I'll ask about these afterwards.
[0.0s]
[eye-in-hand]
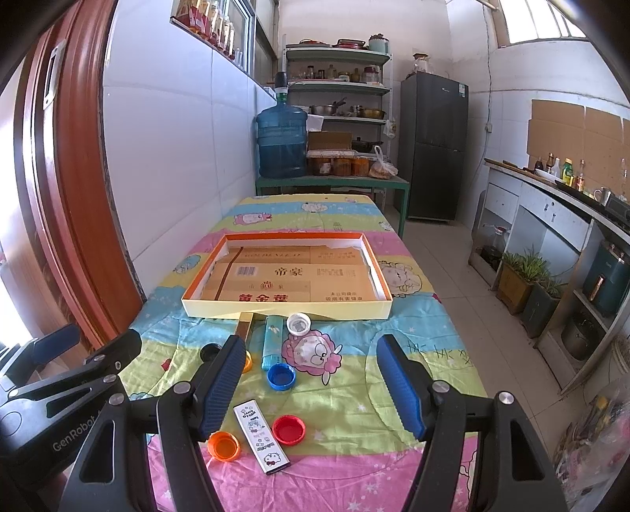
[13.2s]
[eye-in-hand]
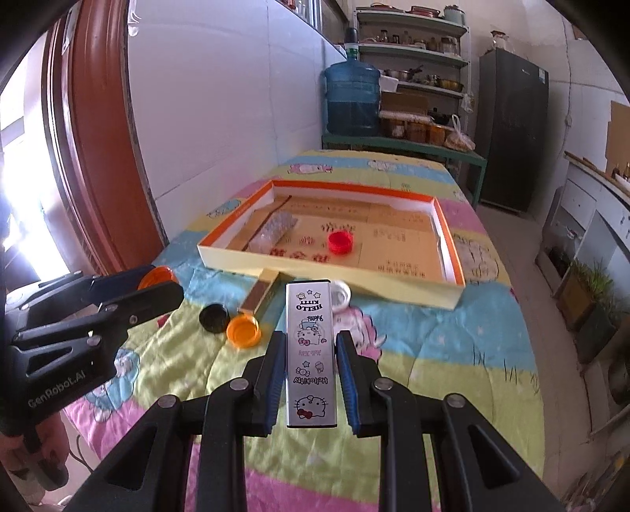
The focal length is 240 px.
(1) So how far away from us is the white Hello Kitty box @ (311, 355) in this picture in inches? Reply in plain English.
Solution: The camera is 4.6 inches from the white Hello Kitty box @ (311, 355).
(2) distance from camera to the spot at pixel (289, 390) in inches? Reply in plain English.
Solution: Looks like 4.3 inches.
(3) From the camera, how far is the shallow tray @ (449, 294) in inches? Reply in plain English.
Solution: Maybe 8.3 inches.
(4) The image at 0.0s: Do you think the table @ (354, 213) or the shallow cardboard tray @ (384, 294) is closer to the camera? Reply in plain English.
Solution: The nearer one is the shallow cardboard tray.
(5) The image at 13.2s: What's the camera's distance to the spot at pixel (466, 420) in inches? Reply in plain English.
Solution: Depth: 2.1 inches.
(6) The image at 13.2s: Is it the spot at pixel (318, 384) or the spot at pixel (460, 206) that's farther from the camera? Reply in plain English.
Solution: the spot at pixel (460, 206)
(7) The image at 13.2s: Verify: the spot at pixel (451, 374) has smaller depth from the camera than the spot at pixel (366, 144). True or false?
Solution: True
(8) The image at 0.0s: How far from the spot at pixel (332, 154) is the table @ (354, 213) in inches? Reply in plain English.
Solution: About 24.7 inches.
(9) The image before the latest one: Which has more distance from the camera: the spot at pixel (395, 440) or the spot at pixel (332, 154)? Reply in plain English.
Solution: The spot at pixel (332, 154), I'd say.
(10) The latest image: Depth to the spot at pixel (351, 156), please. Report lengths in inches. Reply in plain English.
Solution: Around 27.7 inches.
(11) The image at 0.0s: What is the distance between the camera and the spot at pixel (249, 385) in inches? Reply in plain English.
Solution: About 9.5 inches from the camera.
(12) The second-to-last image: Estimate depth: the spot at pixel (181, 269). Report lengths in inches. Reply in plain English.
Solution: About 17.5 inches from the camera.
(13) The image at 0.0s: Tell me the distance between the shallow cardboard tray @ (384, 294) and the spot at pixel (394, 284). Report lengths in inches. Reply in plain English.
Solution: My estimate is 2.6 inches.
